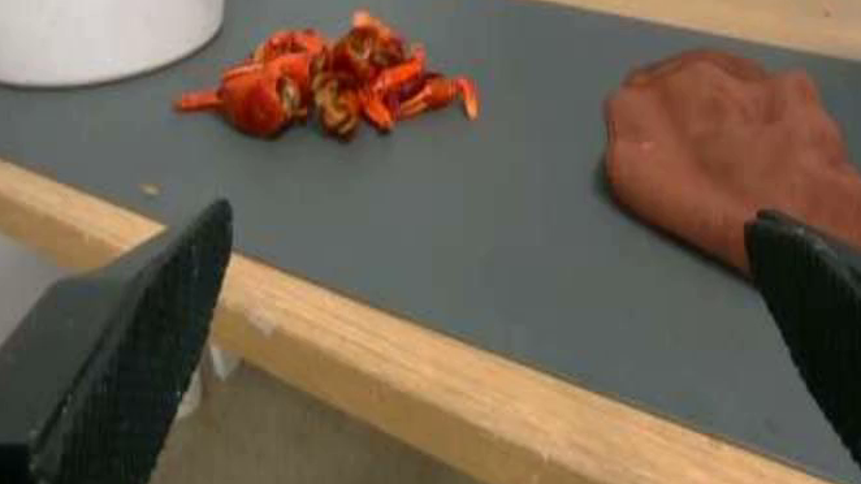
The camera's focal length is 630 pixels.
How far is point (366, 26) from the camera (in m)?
0.455
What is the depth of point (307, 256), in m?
0.302
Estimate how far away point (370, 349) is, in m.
0.258
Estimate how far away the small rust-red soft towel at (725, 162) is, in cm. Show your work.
Real size ≈ 13.3 cm
Endpoints: (608, 168), (845, 156)
Size in the image = √((845 − 608)² + (168 − 156)²) = 237 px
Distance from the camera = focal length × real size / size in the image = 630 × 13.3 / 237 = 35.4 cm
